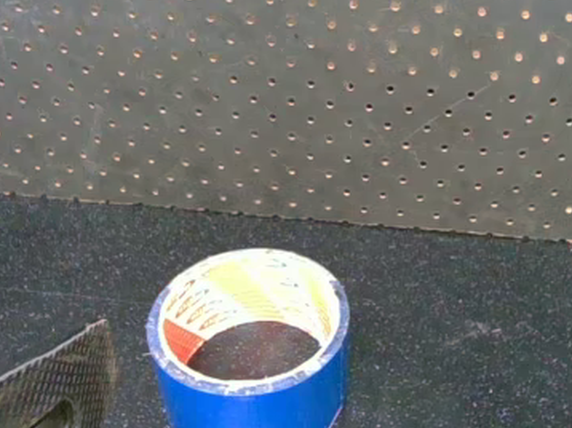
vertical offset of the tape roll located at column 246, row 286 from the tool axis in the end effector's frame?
Down: 11.3 centimeters
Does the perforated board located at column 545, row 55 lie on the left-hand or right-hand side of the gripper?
Right
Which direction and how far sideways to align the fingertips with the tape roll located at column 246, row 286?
Left: 6.2 centimeters
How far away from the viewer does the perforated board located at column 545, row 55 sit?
31.3 centimeters
